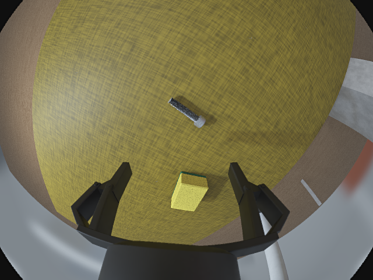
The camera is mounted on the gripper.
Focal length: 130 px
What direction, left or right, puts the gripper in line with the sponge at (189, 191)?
Right.

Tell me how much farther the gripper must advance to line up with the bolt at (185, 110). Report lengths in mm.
88 mm.

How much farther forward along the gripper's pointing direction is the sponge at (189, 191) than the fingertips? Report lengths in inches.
2.6 in.

